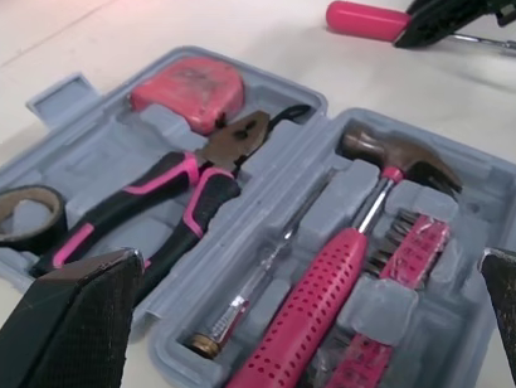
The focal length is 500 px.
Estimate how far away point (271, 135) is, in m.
0.301
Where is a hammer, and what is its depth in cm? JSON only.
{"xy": [316, 305], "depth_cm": 22.1}
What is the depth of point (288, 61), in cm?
38.0
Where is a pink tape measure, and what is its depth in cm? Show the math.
Position in the image: (191, 88)
Edges: (152, 76), (241, 108)
Apparent span = √((241 − 152)² + (108 − 76)²) = 95 px
Real span ≈ 6.2 cm
Distance = focal length × real span ÷ apparent span = 500 × 6.2 ÷ 95 = 32.6 cm
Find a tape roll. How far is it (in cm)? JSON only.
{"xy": [19, 212], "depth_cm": 25.8}
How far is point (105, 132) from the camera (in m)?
0.304
